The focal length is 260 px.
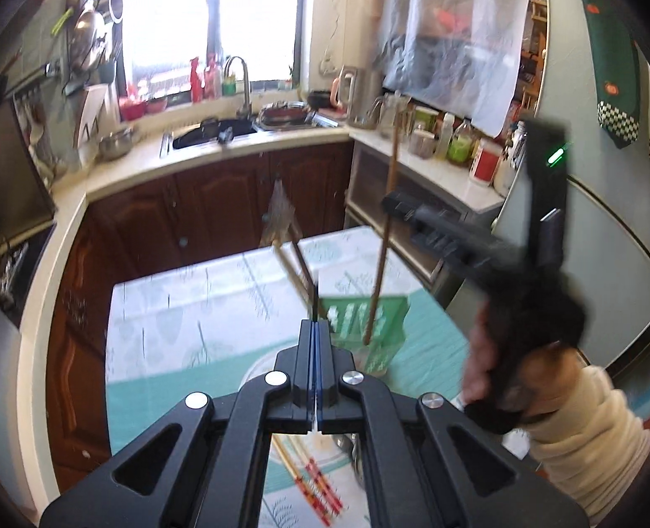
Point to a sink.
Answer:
[216,132]

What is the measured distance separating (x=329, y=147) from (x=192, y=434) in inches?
42.87

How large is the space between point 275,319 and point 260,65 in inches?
56.34

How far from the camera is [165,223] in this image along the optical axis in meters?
0.83

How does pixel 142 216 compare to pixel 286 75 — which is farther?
pixel 286 75

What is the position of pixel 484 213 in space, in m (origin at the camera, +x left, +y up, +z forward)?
(-0.482, 0.147, 0.654)

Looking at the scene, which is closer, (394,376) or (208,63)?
(394,376)

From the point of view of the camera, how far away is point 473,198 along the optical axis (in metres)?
0.68

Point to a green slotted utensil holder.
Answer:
[390, 319]

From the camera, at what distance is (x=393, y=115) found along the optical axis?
0.91 meters

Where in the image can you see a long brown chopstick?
(383, 253)

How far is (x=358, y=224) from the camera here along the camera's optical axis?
1.12 meters

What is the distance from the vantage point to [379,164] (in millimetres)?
897

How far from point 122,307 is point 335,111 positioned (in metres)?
1.29

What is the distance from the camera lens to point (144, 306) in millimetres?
439

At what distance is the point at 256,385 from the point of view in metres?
0.07

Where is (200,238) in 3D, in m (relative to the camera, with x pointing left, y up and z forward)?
(0.511, 0.102, 0.967)

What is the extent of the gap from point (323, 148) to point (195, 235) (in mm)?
637

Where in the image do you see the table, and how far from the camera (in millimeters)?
(176,303), 459 millimeters

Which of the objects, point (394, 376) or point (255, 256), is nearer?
point (394, 376)

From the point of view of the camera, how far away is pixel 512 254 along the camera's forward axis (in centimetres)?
9.8
